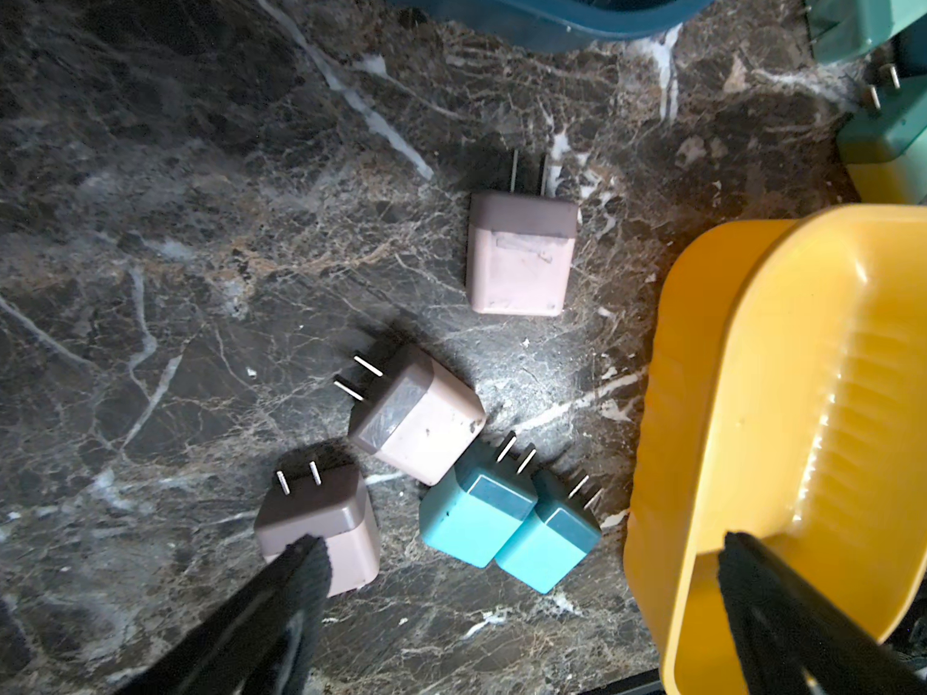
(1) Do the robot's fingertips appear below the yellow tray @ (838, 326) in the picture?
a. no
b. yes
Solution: b
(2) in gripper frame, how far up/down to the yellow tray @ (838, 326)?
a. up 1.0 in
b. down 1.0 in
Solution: b
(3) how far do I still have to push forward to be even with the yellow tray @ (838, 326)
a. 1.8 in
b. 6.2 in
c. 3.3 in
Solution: b
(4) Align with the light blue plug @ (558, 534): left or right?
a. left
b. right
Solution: b
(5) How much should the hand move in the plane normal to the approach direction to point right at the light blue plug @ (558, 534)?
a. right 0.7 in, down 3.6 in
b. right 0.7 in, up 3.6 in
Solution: a
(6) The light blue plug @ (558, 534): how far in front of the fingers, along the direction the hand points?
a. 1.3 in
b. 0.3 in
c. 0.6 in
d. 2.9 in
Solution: d
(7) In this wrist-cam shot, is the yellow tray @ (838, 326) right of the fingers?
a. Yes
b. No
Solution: a
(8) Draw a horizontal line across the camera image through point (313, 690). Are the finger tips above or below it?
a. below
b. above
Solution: b
